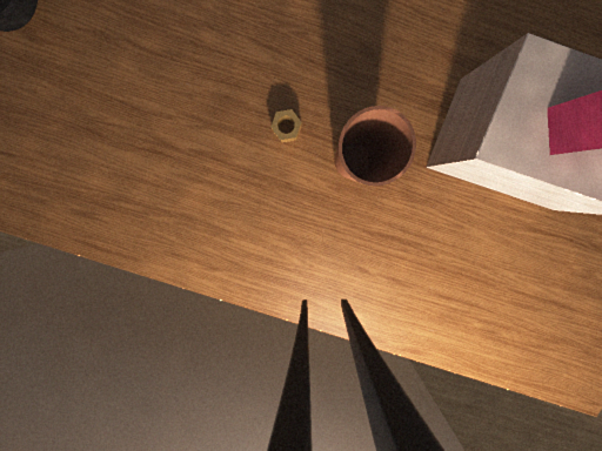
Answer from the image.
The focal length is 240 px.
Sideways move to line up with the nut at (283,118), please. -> About 37 mm left.
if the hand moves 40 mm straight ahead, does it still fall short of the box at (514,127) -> yes
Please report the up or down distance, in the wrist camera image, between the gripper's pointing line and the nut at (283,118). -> About 143 mm up.
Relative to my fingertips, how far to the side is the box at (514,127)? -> It's 174 mm right.
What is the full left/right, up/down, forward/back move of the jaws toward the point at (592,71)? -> That's 233 mm right, 163 mm up and 97 mm forward.
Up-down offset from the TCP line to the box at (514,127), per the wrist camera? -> Roughly 117 mm up.
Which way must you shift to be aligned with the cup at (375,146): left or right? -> It's right for the cup at (375,146).
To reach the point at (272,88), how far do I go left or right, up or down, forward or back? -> 51 mm left, 179 mm up and 189 mm forward, gripper frame.
